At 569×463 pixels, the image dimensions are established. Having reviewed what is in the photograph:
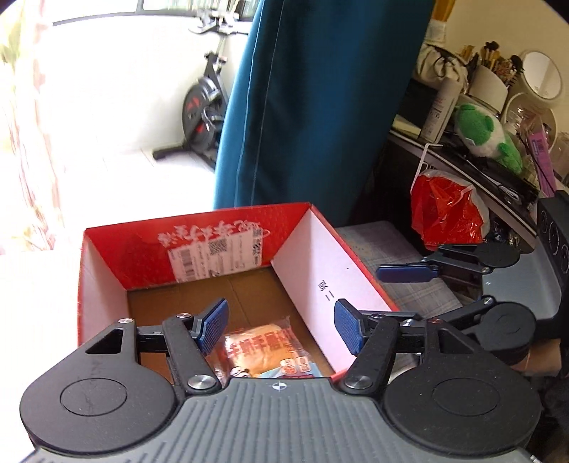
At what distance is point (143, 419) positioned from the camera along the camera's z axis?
0.042 meters

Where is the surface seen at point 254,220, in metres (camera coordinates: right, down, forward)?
(-0.033, -0.027, 0.348)

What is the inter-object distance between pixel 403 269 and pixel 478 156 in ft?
1.435

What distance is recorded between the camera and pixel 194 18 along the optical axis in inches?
50.33

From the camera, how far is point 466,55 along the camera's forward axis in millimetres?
527

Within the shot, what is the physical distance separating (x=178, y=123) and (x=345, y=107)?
1.748 meters

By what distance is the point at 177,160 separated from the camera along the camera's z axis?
1.673 m

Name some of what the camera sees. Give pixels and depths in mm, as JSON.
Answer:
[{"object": "dark blue curtain", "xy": [320, 106], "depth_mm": 380}, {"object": "red plastic bag", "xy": [444, 210], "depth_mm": 374}, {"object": "open red cardboard box", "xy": [199, 245], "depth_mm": 331}, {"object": "wrapped bread packet", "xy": [263, 352], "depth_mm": 278}]

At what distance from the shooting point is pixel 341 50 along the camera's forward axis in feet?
1.026

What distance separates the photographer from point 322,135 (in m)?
0.416

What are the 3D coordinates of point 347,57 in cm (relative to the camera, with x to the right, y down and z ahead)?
(10.0, -27.3, 32.0)

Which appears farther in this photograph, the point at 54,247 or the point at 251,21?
the point at 251,21

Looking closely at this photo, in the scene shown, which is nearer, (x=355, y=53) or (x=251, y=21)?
(x=355, y=53)

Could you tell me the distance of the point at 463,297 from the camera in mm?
512

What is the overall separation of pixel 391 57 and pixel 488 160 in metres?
0.314

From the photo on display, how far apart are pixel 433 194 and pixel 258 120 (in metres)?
0.297

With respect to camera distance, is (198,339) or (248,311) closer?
(198,339)

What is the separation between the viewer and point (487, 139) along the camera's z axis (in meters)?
0.396
